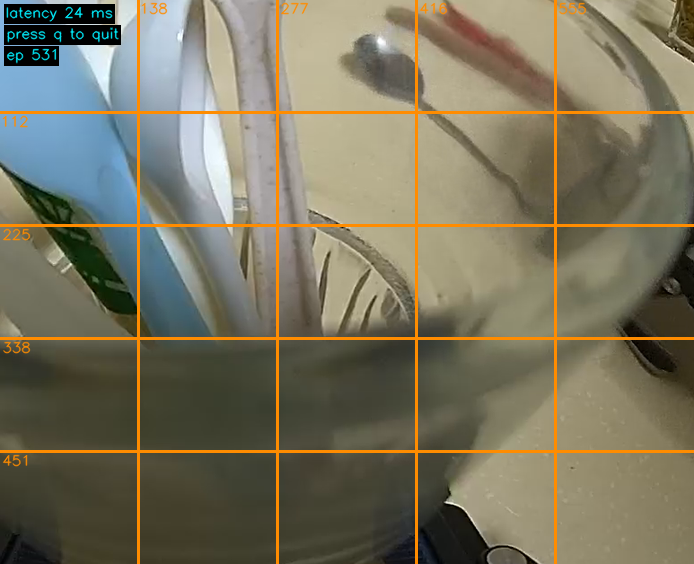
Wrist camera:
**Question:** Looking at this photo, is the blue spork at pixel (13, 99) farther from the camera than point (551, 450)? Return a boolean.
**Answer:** false

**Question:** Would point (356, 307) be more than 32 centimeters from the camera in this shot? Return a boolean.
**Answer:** false

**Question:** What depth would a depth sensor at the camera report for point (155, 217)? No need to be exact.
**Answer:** 7 centimeters

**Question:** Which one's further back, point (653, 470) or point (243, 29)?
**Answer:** point (653, 470)

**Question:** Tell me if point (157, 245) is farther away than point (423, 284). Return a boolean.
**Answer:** false

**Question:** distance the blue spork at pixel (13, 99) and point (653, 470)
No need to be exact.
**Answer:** 17 centimeters

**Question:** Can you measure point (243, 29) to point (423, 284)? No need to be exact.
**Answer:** 12 centimeters

